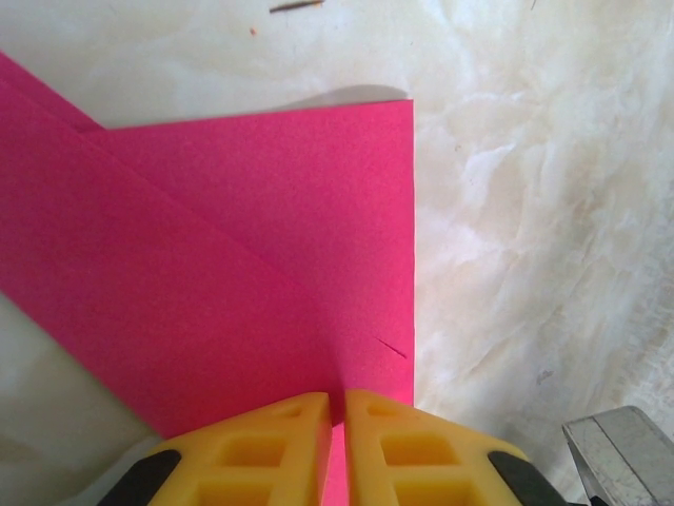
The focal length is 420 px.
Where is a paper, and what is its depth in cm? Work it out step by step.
Position in the image: (221, 264)
Endpoints: (206, 121), (206, 423)
Apparent span = 423 - 121 = 302 px
Physical span: about 5.1 cm
Depth = focal length * physical span / apparent span = 420 * 5.1 / 302 = 7.1 cm
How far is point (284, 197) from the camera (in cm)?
7.1
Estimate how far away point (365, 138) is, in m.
0.077
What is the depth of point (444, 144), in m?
0.093
